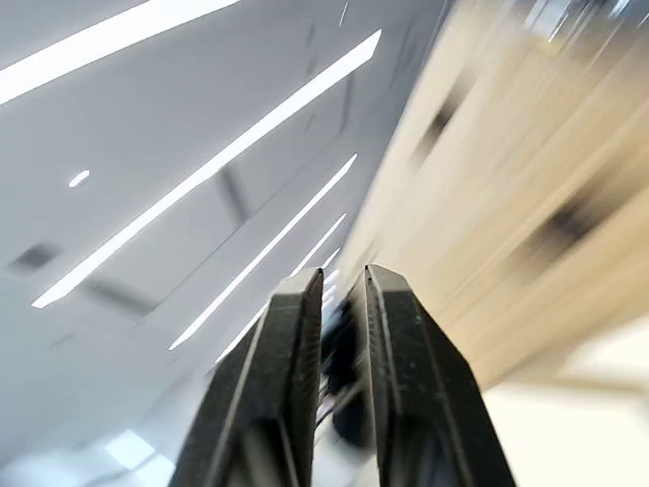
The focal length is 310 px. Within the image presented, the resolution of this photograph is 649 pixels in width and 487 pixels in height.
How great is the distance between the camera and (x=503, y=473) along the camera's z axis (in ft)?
0.159

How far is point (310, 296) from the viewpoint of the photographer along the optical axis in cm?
7.7

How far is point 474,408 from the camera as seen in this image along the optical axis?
5.6cm
